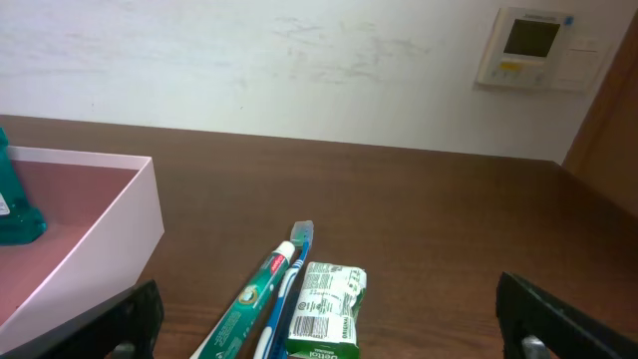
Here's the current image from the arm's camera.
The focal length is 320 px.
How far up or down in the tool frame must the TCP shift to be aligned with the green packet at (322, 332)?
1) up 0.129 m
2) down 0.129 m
2
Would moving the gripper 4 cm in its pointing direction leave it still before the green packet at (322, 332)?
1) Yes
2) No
1
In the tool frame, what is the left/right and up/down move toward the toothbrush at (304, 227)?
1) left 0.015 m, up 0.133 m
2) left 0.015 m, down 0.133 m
2
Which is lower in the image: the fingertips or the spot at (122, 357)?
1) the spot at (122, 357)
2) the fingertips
1
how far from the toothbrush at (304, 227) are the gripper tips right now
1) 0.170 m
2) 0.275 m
2
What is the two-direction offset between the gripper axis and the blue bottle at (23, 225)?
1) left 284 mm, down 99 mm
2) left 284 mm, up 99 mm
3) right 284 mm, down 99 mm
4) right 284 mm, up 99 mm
1
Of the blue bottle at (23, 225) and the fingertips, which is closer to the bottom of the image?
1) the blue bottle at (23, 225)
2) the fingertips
2
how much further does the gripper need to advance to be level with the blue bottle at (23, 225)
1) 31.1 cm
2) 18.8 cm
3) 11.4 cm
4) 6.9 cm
2
